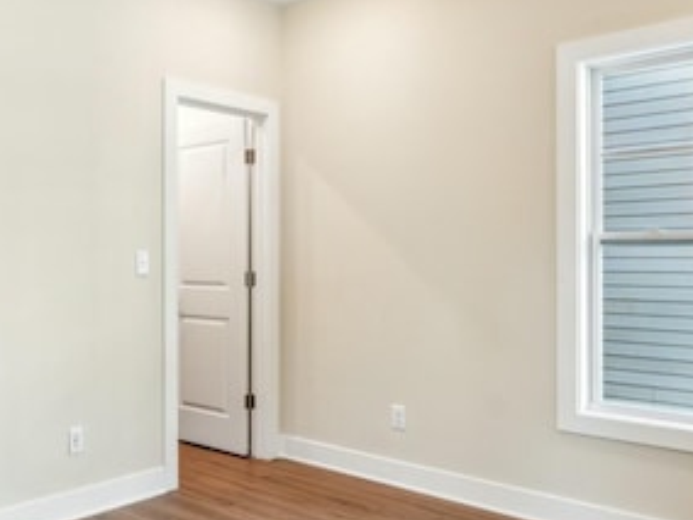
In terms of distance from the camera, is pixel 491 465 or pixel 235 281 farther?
pixel 235 281

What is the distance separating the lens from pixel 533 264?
3.76m

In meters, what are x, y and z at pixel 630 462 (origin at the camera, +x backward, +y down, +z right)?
(-3.54, 0.86, 1.17)

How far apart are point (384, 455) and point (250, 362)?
0.96 metres

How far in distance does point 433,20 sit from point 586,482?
2330 mm

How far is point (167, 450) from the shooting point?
3.90m

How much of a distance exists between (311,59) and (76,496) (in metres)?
2.75

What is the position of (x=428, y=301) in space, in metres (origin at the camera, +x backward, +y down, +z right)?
(-4.07, 0.21, 0.39)

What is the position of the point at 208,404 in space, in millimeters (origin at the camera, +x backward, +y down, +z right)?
(-4805, 919, -899)

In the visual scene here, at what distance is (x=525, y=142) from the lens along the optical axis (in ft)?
12.4

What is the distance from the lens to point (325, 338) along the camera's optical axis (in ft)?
14.7

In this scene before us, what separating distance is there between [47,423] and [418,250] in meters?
2.05

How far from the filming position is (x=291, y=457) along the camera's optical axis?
15.1 ft

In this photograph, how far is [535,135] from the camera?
3.75m

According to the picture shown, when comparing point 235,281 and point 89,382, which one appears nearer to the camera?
point 89,382

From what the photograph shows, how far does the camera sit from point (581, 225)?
12.0 feet

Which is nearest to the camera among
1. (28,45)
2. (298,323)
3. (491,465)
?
(28,45)

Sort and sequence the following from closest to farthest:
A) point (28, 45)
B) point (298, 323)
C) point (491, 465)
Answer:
1. point (28, 45)
2. point (491, 465)
3. point (298, 323)

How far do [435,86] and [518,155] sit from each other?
584 mm

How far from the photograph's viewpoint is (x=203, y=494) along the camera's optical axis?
3.89 meters

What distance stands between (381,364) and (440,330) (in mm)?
412

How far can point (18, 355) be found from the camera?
3185 millimetres
